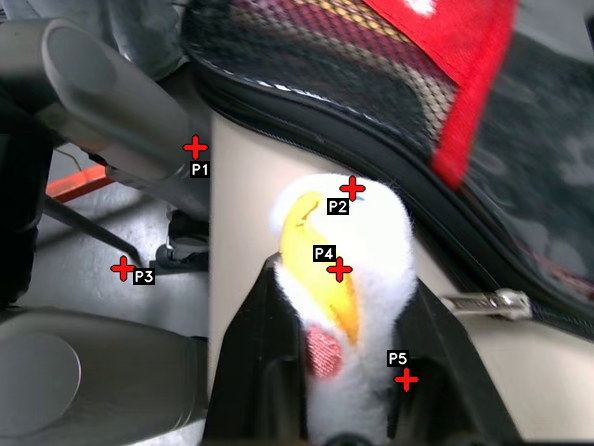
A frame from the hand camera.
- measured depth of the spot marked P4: 0.063 meters
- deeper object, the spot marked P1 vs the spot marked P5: the spot marked P1
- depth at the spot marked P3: 0.888 meters
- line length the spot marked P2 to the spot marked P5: 0.037 meters
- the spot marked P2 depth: 0.076 meters
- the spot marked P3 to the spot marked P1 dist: 0.609 meters
